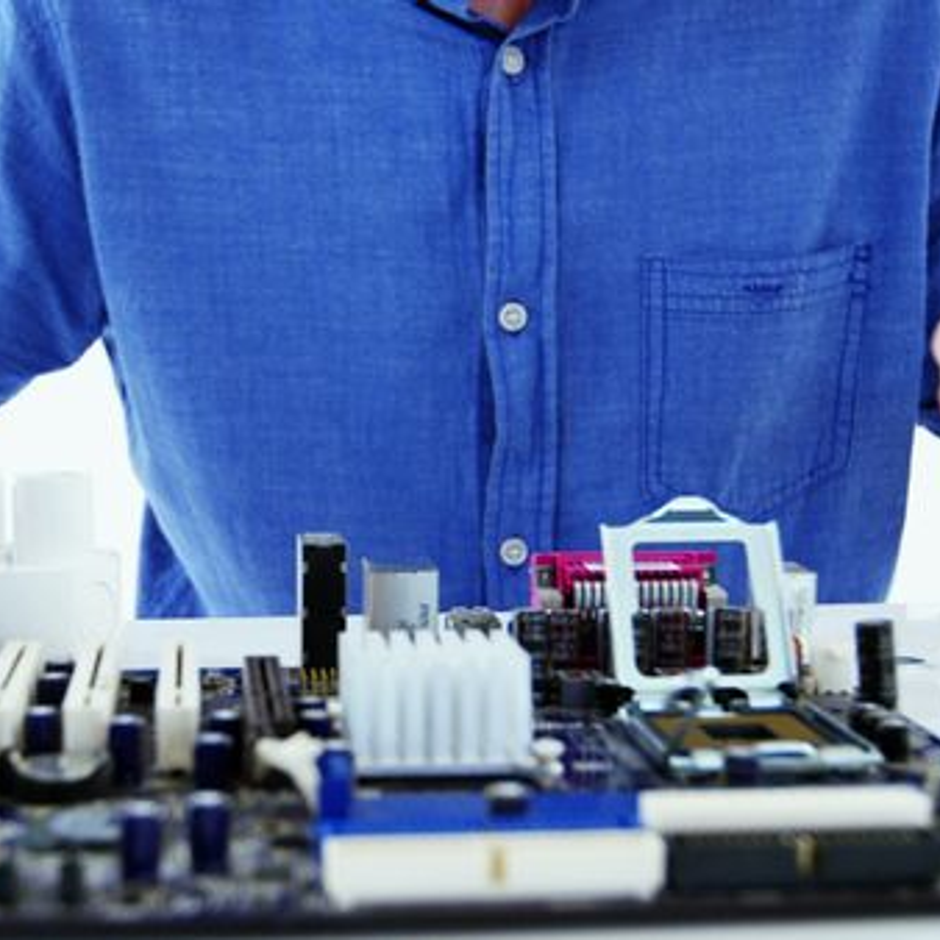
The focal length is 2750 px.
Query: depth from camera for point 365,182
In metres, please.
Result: Approx. 1.314 metres
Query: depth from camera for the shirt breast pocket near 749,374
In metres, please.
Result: Approx. 1.335 metres
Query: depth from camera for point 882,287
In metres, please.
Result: Approx. 1.343 metres
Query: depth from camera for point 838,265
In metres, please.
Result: Approx. 1.335 metres
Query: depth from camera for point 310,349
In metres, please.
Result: Approx. 1.331 metres
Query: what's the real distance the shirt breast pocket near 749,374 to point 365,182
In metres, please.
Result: Approx. 0.208 metres
